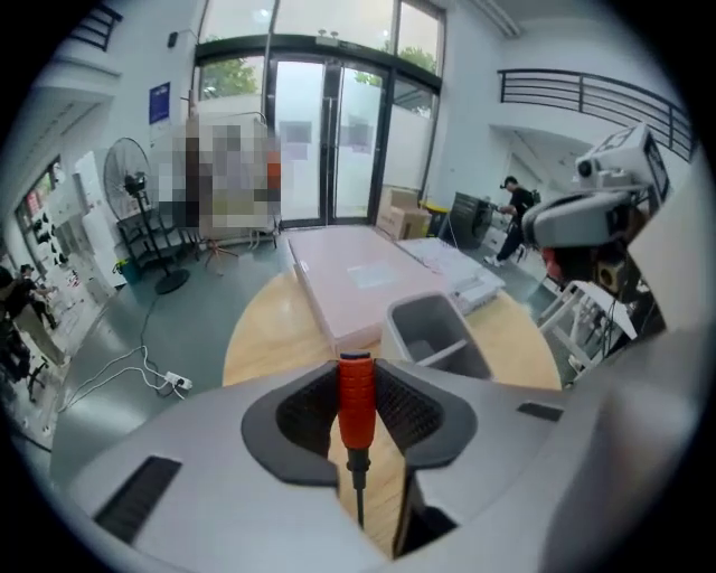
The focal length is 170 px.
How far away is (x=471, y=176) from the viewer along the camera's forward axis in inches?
96.26

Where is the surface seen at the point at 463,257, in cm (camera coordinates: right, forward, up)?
(28.8, 40.1, 6.4)

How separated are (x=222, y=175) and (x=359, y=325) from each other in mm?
1996

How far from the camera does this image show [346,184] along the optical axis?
7.469ft

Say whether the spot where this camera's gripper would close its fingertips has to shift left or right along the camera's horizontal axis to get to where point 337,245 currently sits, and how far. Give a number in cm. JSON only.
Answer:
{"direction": "left", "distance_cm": 5.0}

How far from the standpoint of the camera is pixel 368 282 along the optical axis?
0.28 meters

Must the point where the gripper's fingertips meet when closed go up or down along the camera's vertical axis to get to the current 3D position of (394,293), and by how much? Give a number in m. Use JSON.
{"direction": "up", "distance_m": 0.034}

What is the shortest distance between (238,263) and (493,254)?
3.88 meters

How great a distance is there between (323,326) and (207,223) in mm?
2697

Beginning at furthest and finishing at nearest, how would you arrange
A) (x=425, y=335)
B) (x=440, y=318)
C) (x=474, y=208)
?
(x=474, y=208)
(x=425, y=335)
(x=440, y=318)

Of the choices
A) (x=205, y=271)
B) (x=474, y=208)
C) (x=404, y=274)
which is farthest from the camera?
(x=474, y=208)

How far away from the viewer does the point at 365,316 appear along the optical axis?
22.2 centimetres

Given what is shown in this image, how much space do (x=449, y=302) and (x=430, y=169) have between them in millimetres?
3243

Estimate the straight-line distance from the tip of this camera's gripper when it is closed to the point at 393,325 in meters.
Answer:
0.06

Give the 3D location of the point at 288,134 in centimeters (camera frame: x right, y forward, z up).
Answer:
(-84.1, 161.8, 183.8)

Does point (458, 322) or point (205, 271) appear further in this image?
point (205, 271)

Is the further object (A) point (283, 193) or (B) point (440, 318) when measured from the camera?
(A) point (283, 193)

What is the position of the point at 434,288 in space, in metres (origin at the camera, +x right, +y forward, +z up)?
(0.143, 0.288, -0.012)

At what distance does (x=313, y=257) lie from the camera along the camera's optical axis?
0.33 metres

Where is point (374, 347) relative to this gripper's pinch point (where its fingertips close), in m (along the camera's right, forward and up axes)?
(0.019, 0.124, -0.042)

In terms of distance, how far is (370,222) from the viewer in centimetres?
275.4

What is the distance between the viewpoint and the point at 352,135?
1.89 m

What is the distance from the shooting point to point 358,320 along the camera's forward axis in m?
0.21

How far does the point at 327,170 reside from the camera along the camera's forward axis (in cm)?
206.5

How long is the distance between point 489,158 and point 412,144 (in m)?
1.68

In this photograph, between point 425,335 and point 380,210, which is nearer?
point 425,335

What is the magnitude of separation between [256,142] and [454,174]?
3.00m
